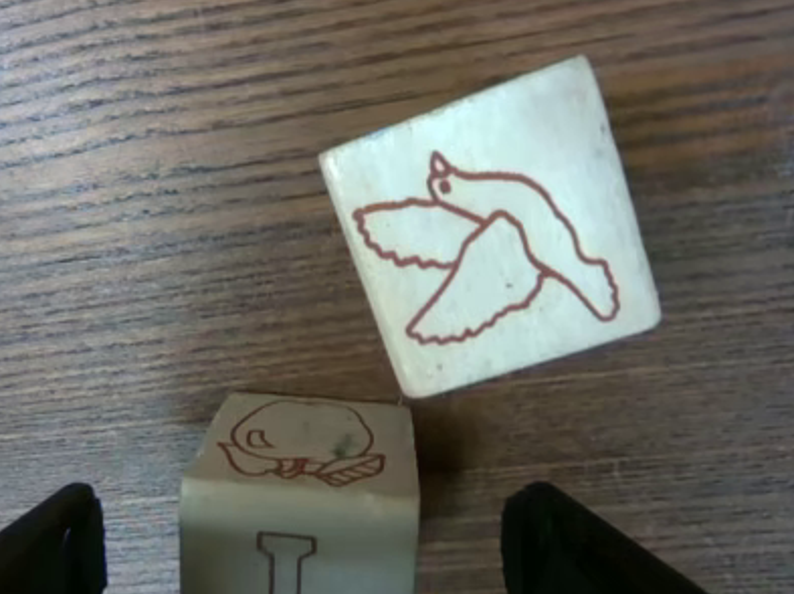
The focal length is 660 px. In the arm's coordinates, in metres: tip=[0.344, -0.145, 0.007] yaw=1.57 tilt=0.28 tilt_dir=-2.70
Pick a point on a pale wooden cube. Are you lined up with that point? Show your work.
Pale wooden cube: pixel (302, 496)
Spot straight below the gripper: (307, 518)
Gap right in the picture ≈ 0.001 m
Gap up in the picture ≈ 0.010 m
Picture right, in the arm's axes = (cos(yaw), sin(yaw)) = (cos(1.57), sin(1.57)) = (0.001, 1.000)
Picture up, in the arm's axes = (-sin(yaw), cos(yaw)) = (-1.000, 0.001)
Move = gap right × picture right + gap up × picture up = 0.001 × (0.001, 1.000) + 0.010 × (-1.000, 0.001) = (-0.010, 0.001) m
Goal = tip + move = (0.344, -0.145) + (-0.010, 0.001) = (0.334, -0.144) m
Distance to move = √((-0.010)² + 0.001²) = 0.010 m
Lined up (within 0.02 m)? 0.010 < 0.02, so yes
